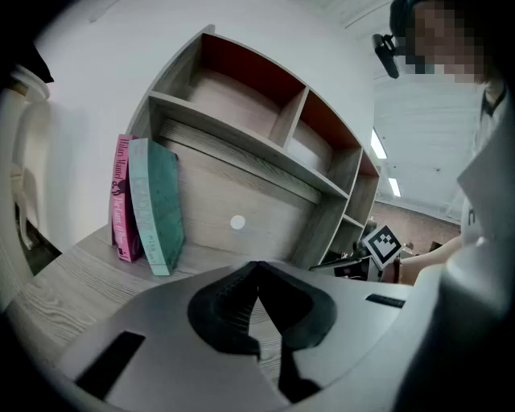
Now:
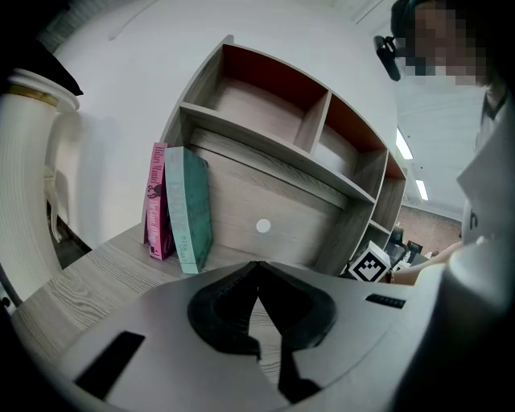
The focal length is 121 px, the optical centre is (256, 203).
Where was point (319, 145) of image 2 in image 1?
[294, 140]
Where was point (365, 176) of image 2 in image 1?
[339, 173]
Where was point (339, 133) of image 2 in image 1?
[315, 130]
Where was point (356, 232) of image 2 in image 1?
[329, 226]
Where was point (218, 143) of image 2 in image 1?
[190, 136]
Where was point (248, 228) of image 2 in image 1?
[221, 225]
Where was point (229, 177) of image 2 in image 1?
[201, 172]
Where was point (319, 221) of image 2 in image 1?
[294, 216]
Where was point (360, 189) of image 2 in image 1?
[334, 185]
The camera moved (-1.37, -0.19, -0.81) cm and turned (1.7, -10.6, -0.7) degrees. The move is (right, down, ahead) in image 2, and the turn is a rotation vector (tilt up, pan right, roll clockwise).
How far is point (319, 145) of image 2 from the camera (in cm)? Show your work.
Same point in image 1: (294, 140)
Lens distortion: too large to triangulate
Estimated depth ~ 38.1 cm
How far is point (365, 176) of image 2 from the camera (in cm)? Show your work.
Same point in image 1: (339, 173)
Lens distortion: too large to triangulate
Estimated depth ~ 37.1 cm
